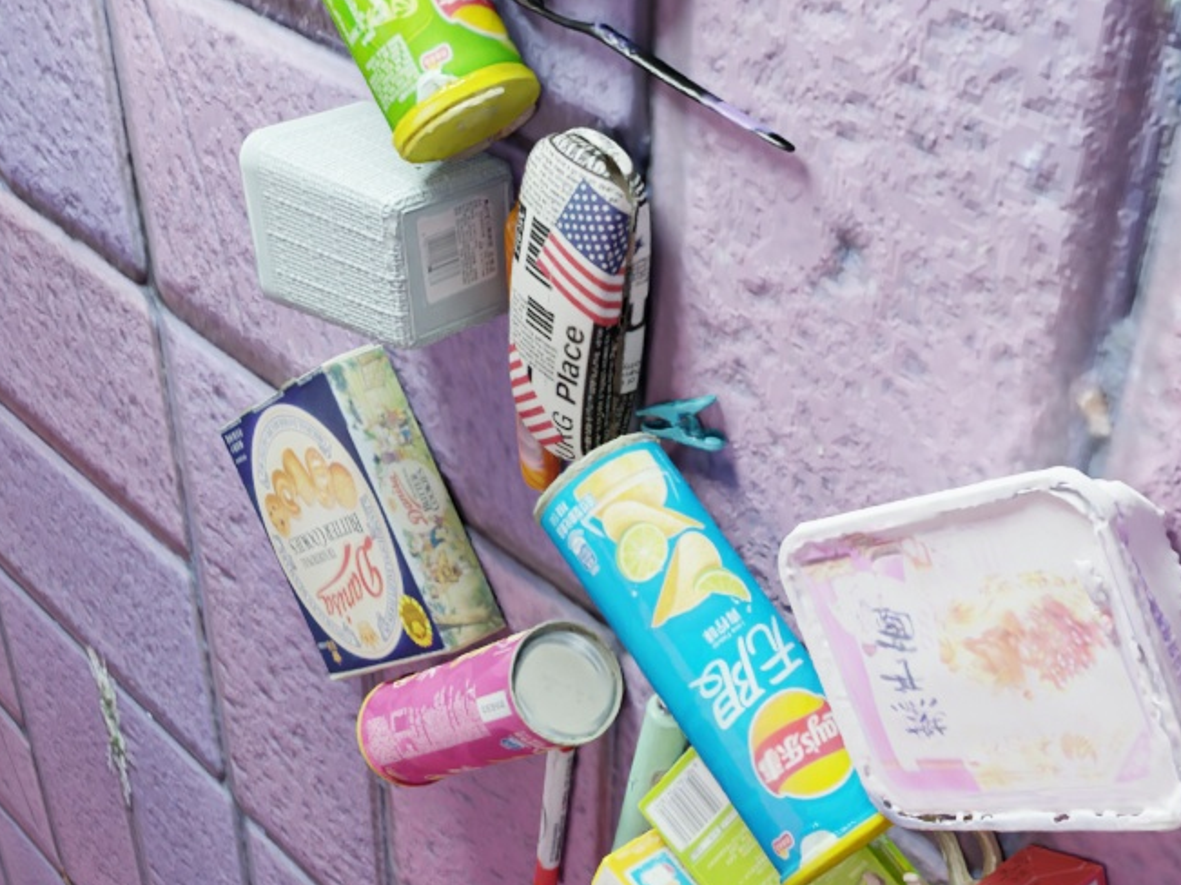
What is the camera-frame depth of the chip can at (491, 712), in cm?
97.4
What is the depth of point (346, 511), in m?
1.00
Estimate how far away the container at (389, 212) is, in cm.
82.1
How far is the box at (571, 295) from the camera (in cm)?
77.1
